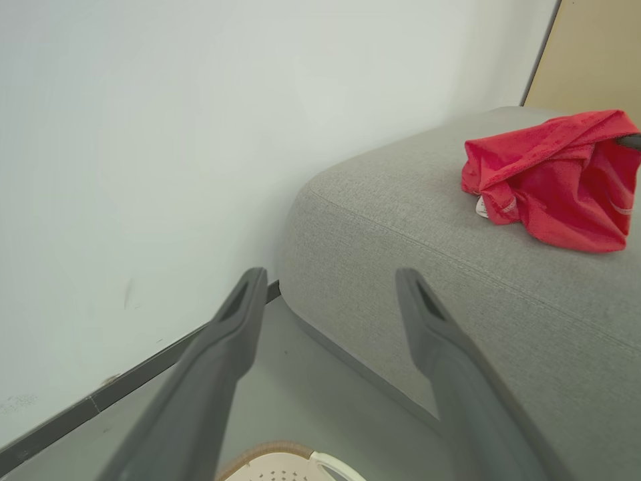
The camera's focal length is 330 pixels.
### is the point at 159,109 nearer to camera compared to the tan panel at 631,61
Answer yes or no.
Yes

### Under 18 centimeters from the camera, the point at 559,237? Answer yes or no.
No

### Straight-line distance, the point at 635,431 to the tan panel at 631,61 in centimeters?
173.4

